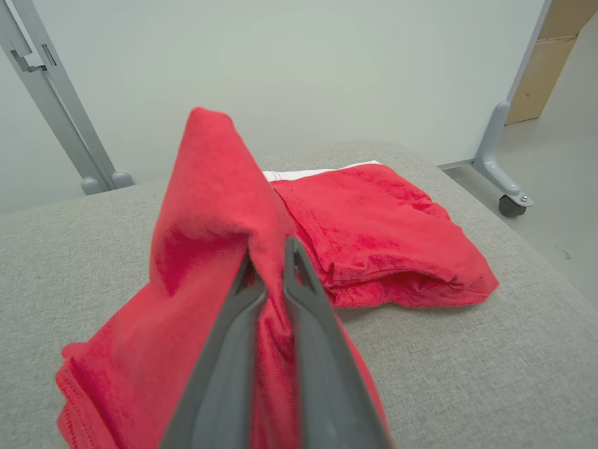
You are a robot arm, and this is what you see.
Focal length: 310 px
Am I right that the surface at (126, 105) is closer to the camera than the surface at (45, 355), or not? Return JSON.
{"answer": false}
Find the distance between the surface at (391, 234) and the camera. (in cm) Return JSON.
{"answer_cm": 24.5}
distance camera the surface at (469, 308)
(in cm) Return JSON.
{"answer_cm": 25.4}
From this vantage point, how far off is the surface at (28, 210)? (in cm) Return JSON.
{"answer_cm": 35.7}
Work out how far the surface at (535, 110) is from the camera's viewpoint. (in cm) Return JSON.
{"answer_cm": 123.9}
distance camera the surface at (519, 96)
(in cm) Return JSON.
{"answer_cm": 116.2}
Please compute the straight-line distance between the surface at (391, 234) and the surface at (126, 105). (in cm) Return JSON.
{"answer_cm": 56.0}
